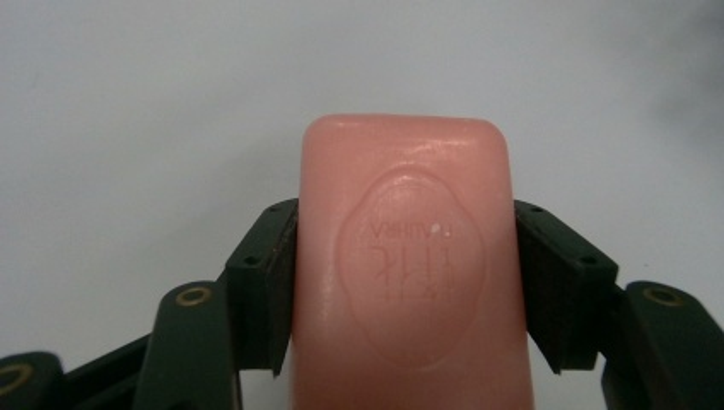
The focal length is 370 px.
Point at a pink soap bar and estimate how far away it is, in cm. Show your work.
Location: (408, 332)
Edge pixels: (297, 262), (516, 262)
Apparent size = 516 - 297 = 219 px
Real size ≈ 4.5 cm
Depth = focal length × real size / apparent size = 370 × 4.5 / 219 = 7.6 cm
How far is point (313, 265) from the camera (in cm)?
7.3
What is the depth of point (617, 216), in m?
0.146
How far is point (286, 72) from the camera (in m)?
0.161
